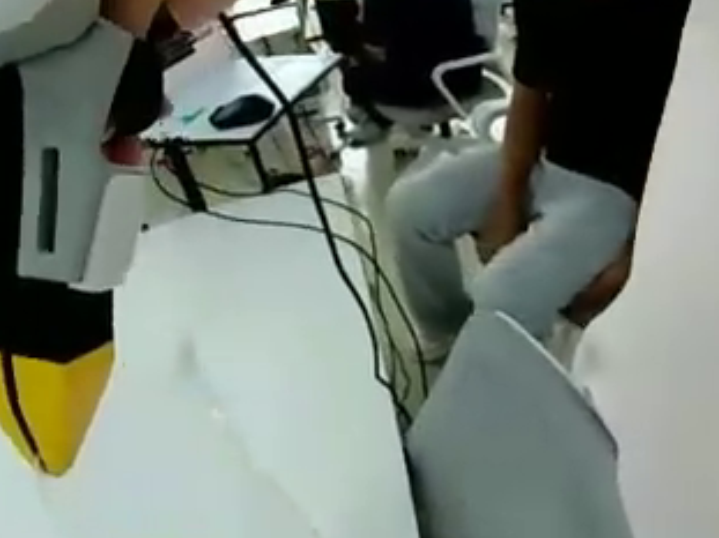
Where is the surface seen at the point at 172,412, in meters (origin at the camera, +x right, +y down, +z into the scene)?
(-0.205, 0.155, 0.491)

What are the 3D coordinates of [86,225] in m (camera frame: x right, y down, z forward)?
(-0.066, -0.012, 0.106)

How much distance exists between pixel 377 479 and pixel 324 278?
0.277 metres

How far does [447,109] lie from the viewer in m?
1.770

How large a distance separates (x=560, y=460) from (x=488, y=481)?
2.91 inches

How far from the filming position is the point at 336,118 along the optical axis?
8.727 ft

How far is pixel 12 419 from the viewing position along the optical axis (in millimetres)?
117

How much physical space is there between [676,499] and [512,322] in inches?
6.72

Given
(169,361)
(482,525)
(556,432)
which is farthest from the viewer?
(169,361)

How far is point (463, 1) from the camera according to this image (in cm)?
156.5

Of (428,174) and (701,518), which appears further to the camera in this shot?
(428,174)

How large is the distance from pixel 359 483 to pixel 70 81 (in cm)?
38.4

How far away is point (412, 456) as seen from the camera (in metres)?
0.411

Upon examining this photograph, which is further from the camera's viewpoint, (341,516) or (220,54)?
(220,54)

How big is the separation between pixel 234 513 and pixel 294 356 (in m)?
0.185

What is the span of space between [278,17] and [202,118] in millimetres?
1121

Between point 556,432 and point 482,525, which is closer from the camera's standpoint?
point 556,432

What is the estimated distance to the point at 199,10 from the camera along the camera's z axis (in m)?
0.145

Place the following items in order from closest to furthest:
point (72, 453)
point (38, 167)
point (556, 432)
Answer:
point (38, 167)
point (72, 453)
point (556, 432)

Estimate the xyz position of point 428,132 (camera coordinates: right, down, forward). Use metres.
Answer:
(0.314, -0.614, 2.126)

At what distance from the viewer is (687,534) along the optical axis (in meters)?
0.142

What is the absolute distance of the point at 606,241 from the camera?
0.747 meters

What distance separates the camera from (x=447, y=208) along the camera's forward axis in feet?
3.034
